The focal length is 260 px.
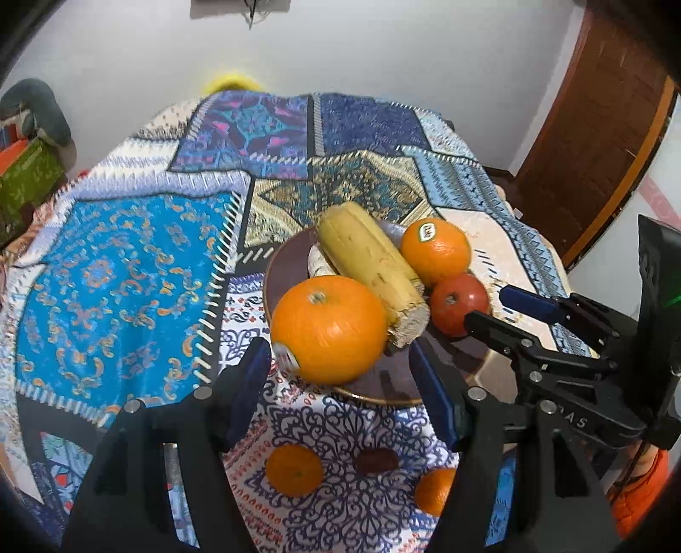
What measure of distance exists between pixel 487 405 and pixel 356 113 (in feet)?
1.602

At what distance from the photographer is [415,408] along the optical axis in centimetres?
16.4

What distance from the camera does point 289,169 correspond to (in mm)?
329

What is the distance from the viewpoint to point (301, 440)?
5.60 inches

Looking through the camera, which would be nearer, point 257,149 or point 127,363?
point 127,363

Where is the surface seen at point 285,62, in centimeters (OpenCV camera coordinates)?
(-24.0, -90.8, 83.3)

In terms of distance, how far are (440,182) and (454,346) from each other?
0.897 feet

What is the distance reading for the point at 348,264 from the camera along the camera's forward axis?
0.174 meters

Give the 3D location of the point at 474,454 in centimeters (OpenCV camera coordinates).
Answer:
(3.2, 4.4, 4.6)

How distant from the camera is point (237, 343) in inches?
6.63

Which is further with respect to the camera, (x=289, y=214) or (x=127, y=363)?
(x=289, y=214)

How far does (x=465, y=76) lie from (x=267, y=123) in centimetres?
135.9

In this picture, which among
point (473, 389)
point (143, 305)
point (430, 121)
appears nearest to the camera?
point (473, 389)

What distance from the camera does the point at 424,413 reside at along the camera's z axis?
0.532 ft

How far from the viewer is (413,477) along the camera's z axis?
0.436 ft

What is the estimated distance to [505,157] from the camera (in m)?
1.639

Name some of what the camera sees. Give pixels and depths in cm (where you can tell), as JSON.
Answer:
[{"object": "brown plate", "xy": [284, 263], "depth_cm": 20.8}, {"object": "wooden door", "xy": [595, 127]}, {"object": "dark red fruit", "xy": [376, 462], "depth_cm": 13.1}, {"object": "red tomato", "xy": [458, 303], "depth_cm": 17.1}, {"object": "large orange", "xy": [329, 327], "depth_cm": 11.2}]

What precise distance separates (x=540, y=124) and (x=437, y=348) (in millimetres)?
2169
